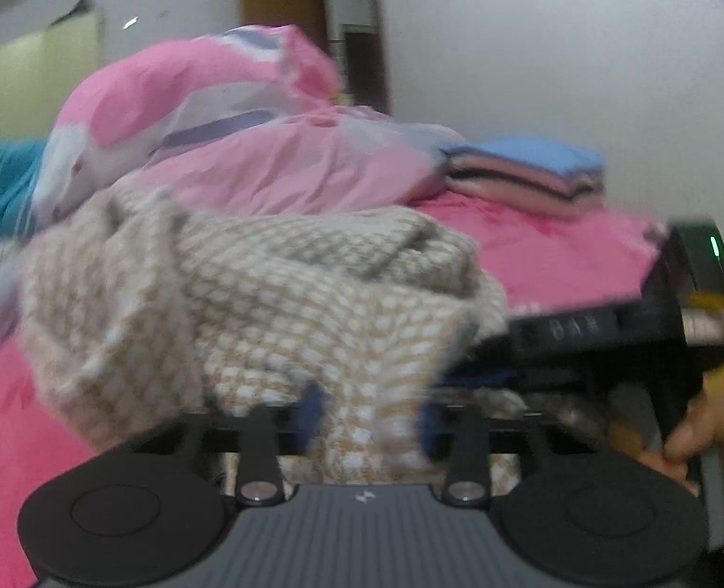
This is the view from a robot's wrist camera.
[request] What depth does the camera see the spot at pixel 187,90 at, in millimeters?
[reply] ~545 millimeters.
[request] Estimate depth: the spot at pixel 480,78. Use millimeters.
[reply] ~1408 millimeters.
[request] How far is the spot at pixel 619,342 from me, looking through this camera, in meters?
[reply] ~0.120 meters.
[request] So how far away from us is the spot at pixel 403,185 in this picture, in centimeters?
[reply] ~61.4 centimeters.
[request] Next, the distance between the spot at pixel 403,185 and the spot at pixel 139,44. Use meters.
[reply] ~2.384 meters.
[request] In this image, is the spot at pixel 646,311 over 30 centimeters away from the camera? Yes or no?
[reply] No.
